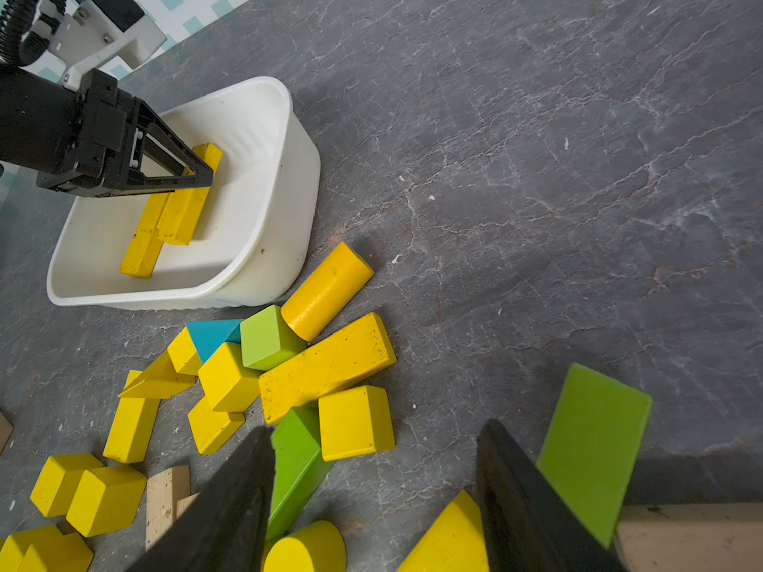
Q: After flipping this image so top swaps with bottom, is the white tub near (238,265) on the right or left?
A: Left.
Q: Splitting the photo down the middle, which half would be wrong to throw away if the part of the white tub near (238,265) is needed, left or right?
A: Left.
